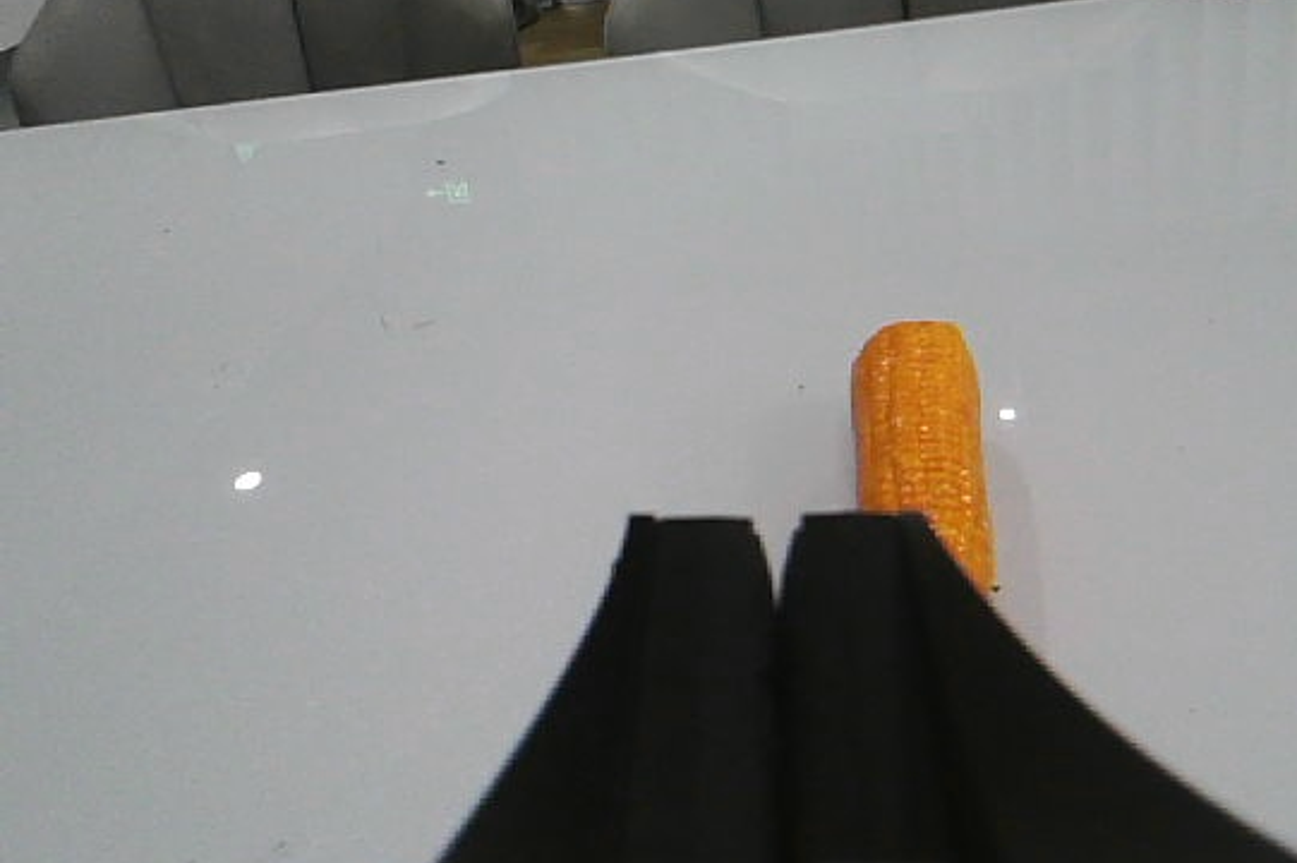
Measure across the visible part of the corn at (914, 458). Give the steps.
Actual size ≈ 3.7 cm
Edges: (860, 463), (982, 452)
Size in the image = √((982 − 860)² + (463 − 452)²) = 122 px
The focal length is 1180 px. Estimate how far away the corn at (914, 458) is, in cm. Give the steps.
Depth = focal length × actual size / size in the image = 1180 × 3.7 / 122 = 35.8 cm
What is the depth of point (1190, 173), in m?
0.576
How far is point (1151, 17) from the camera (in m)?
0.791
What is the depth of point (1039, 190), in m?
0.585
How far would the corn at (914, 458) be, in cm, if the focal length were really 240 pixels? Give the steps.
Depth = focal length × actual size / size in the image = 240 × 3.7 / 122 = 7.3 cm
